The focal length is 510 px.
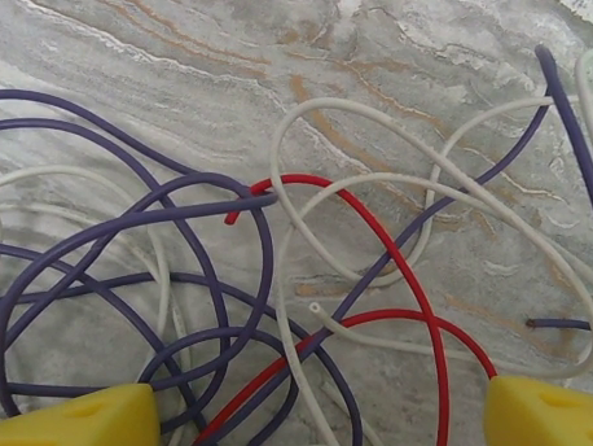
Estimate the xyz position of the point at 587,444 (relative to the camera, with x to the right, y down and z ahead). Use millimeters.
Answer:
(39, 29, 66)

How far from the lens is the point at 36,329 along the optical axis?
0.328 feet

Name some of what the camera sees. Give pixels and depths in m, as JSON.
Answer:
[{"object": "marble table", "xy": [288, 5], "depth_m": 0.124}]

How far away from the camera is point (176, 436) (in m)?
0.10

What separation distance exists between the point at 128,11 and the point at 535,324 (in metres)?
0.12

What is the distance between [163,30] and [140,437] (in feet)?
0.29

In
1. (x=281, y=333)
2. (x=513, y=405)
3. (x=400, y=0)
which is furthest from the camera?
(x=400, y=0)

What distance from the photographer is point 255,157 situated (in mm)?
114

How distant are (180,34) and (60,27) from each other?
2.7cm

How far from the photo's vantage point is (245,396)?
0.10m

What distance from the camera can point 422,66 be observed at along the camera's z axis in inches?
4.95

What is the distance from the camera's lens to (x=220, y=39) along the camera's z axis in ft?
0.39

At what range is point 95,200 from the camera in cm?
10.7

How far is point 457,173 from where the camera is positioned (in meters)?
0.12

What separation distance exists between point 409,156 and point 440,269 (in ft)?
0.09

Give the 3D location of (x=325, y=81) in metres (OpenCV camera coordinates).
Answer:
(0.007, -0.034, 0.121)

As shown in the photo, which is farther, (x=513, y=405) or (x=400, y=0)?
(x=400, y=0)
